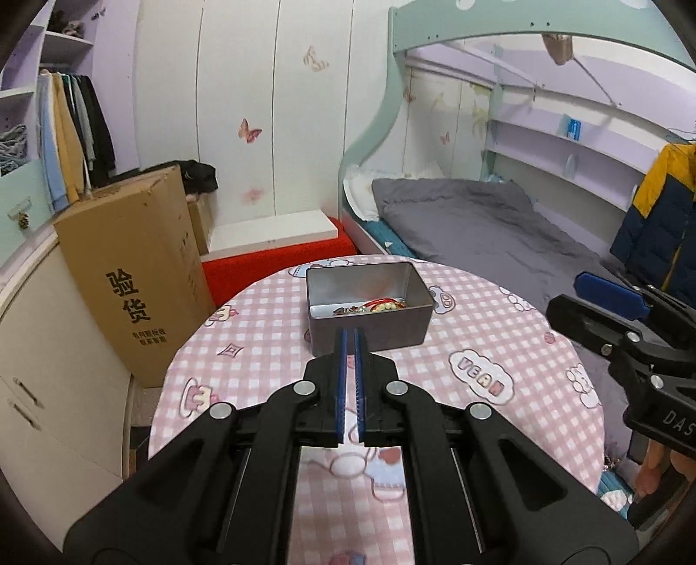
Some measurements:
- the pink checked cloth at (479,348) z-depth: 32cm.
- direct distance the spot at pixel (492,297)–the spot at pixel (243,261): 104cm.
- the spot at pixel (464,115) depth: 151cm.
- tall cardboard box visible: Yes.
